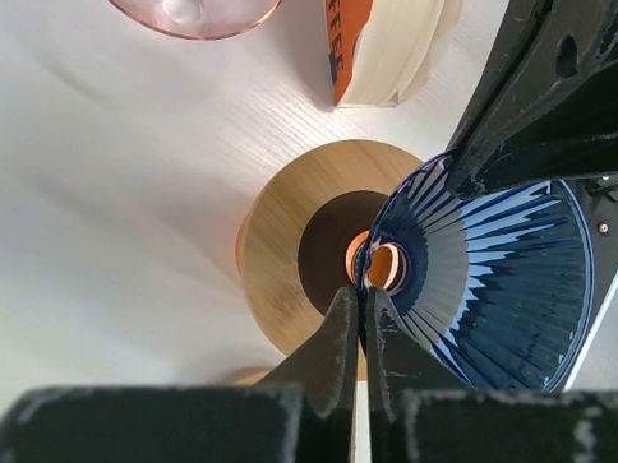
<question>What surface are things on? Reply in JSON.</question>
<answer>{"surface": "tabletop", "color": "whitish"}</answer>
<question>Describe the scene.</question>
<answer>A gripper holds a translucent blue, ribbed cone-shaped dripper above a round wooden piece with a dark centre. At the top are part of a clear pinkish vessel and a stack of pale paper filters in an orange sleeve. Everything is over a pale tabletop.</answer>
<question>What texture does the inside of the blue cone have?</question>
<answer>It has raised ribs running from the rim down towards the hole.</answer>
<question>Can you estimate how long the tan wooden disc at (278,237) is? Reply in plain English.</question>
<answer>It measures roughly 4.0 in.</answer>
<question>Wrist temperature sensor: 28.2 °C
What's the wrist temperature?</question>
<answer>28.2 °C</answer>
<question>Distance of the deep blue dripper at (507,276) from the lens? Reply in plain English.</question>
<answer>7.6 in from the camera.</answer>
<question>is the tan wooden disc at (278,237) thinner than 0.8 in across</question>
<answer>no</answer>
